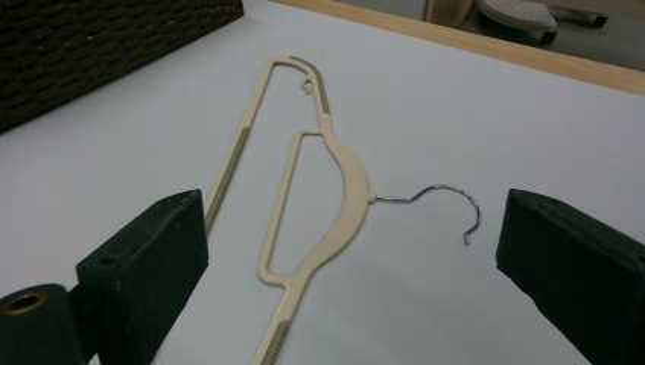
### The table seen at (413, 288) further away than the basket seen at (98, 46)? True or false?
False.

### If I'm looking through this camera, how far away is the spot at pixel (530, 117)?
30.9 centimetres.

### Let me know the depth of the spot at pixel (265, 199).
26.2 centimetres.

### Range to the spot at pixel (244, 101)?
35.5 centimetres.

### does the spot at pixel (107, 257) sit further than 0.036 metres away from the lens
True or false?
True.

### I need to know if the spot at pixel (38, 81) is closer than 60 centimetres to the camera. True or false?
True.

